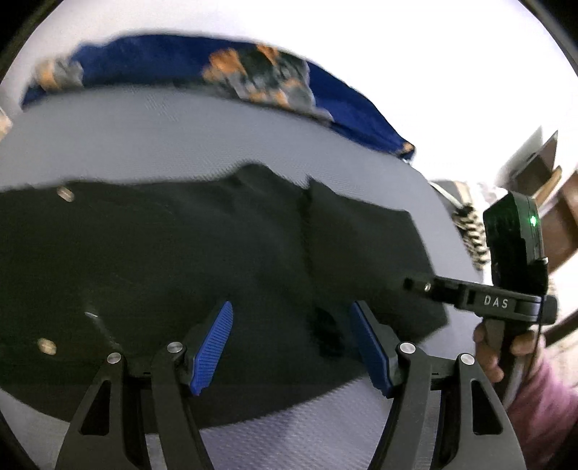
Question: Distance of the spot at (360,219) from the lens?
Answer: 0.298 m

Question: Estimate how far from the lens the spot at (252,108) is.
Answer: 0.356 m

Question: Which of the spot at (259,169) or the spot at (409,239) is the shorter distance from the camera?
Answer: The spot at (259,169)

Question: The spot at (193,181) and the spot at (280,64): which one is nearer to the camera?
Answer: The spot at (193,181)

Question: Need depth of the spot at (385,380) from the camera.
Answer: 0.061 m

